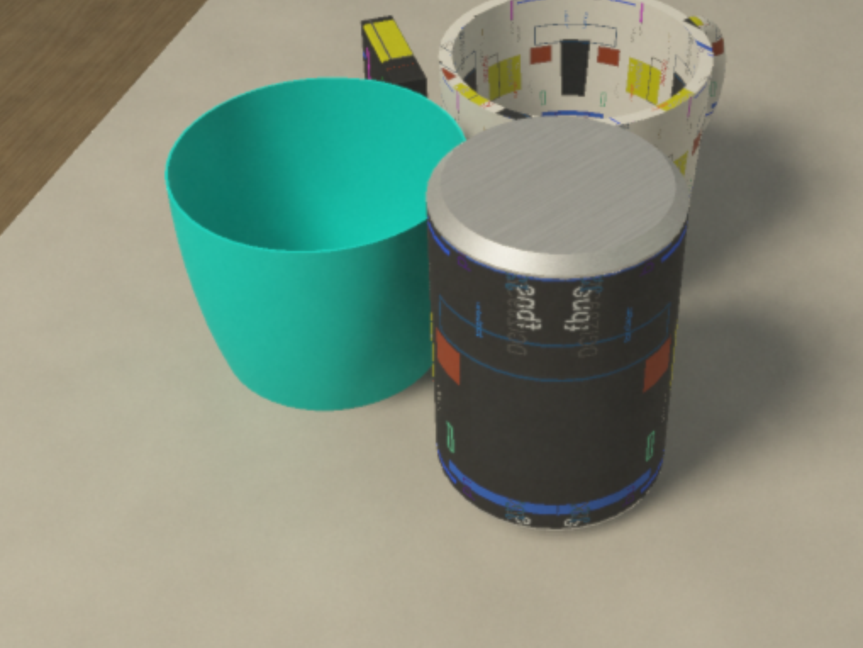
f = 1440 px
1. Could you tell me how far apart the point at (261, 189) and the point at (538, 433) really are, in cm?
about 16.6 cm
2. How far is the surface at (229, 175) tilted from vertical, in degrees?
about 5 deg
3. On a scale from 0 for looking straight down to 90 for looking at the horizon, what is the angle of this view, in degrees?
about 48 deg
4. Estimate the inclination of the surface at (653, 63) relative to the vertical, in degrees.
about 3 deg
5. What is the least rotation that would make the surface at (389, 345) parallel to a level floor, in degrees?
about 81 deg
